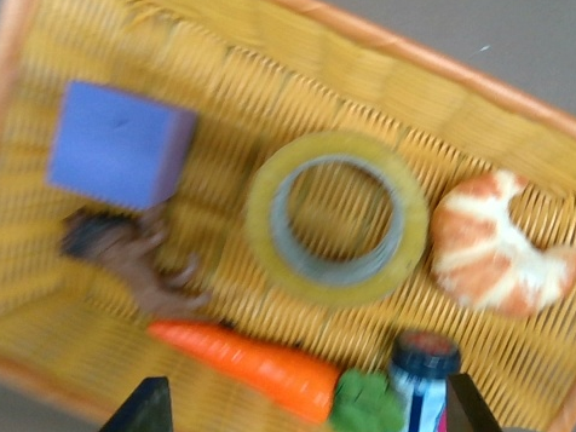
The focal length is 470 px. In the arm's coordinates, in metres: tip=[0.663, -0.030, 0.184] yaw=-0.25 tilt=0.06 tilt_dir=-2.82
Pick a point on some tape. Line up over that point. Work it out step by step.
Tape: pixel (360, 281)
Going straight down, the gripper lands at: (334, 266)
Error right in the image: about 0.017 m
Error up in the image: about -0.003 m
Image right, in the arm's axes = (cos(yaw), sin(yaw)) = (cos(-0.25), sin(-0.25)) = (0.969, -0.247)
Image up, in the arm's axes = (-sin(yaw), cos(yaw)) = (0.247, 0.969)
Move = error right * image right + error up * image up = 0.017 * (0.969, -0.247) + (-0.003) * (0.247, 0.969) = (0.016, -0.007) m
Goal = tip + move = (0.663, -0.030) + (0.016, -0.007) = (0.679, -0.037) m
Distance to move = sqrt(0.016^2 + (-0.007)^2) = 0.017 m
Lined up already (within 0.02 m)? 0.017 < 0.02, so yes
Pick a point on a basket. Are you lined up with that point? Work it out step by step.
Basket: pixel (113, 3)
Going straight down, the gripper lands at: (334, 266)
Error right in the image: about -0.138 m
Error up in the image: about 0.172 m
Image right, in the arm's axes = (cos(yaw), sin(yaw)) = (cos(-0.25), sin(-0.25)) = (0.969, -0.247)
Image up, in the arm's axes = (-sin(yaw), cos(yaw)) = (0.247, 0.969)
Move = error right * image right + error up * image up = -0.138 * (0.969, -0.247) + 0.172 * (0.247, 0.969) = (-0.091, 0.201) m
Goal = tip + move = (0.663, -0.030) + (-0.091, 0.201) = (0.572, 0.171) m
Distance to move = sqrt((-0.091)^2 + 0.201^2) = 0.221 m
Lined up (within 0.02 m)? 0.221 >= 0.02, so no
